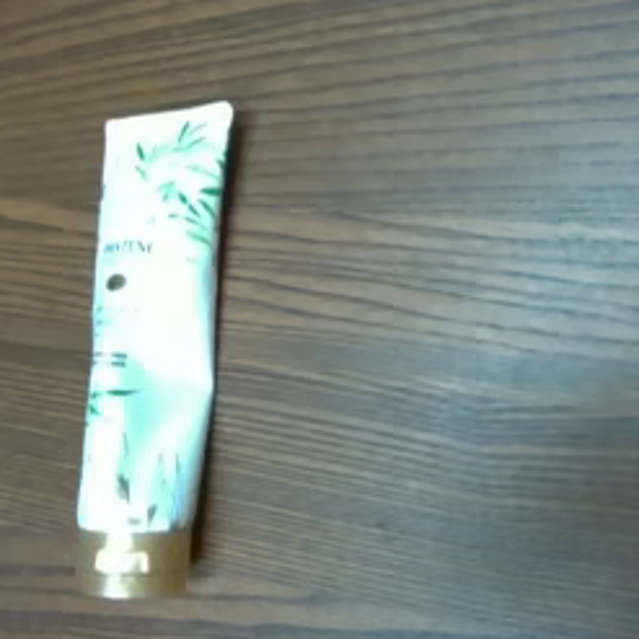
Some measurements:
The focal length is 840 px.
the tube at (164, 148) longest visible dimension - 20.8cm
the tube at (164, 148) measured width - 5.2cm
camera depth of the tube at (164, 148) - 37.8cm
